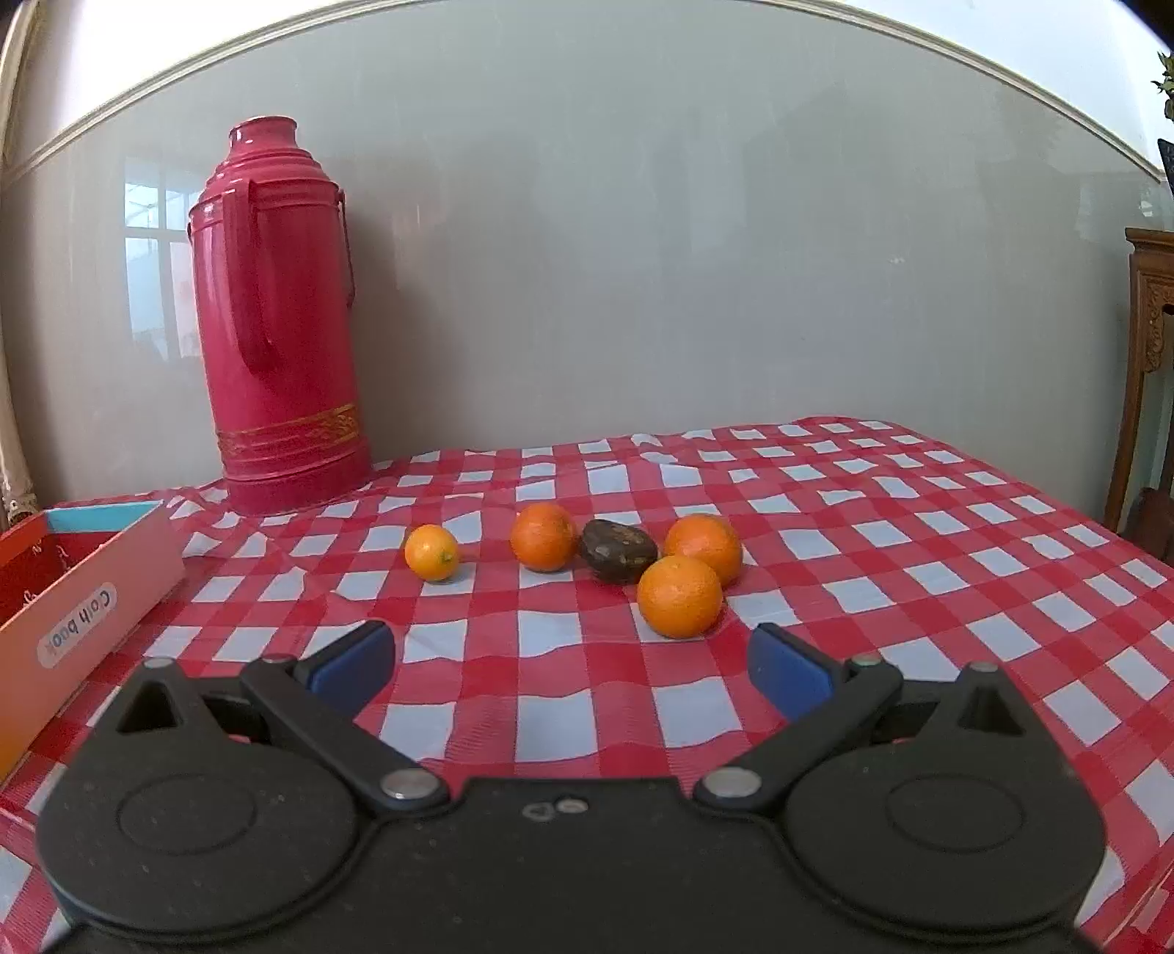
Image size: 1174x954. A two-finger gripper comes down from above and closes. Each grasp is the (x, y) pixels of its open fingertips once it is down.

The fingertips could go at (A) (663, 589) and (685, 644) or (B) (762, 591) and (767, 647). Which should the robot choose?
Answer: A

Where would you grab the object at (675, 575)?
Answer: [[633, 649], [728, 591]]

